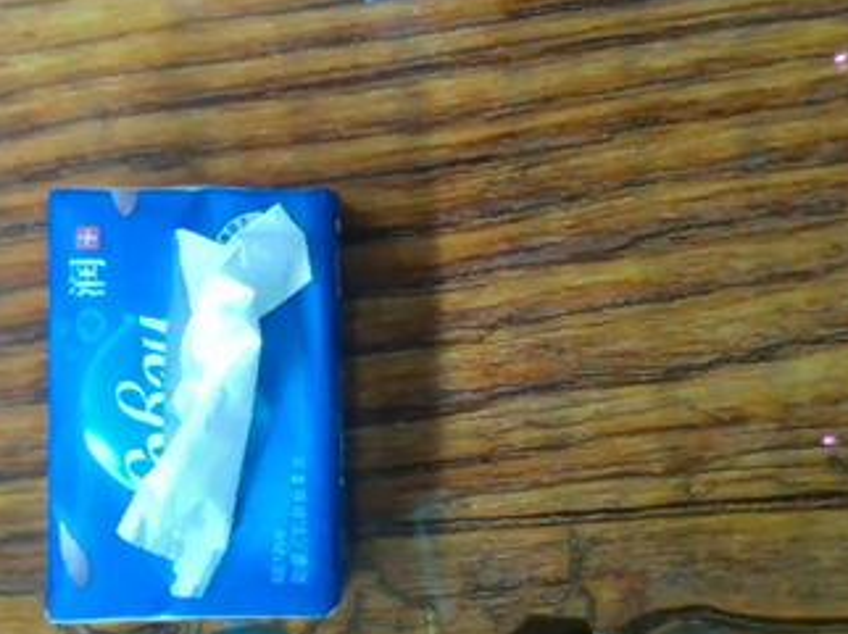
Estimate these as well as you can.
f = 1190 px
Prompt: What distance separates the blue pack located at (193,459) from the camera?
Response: 0.372 m

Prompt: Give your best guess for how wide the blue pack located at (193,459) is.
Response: 0.093 m

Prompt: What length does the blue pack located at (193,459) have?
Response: 0.139 m

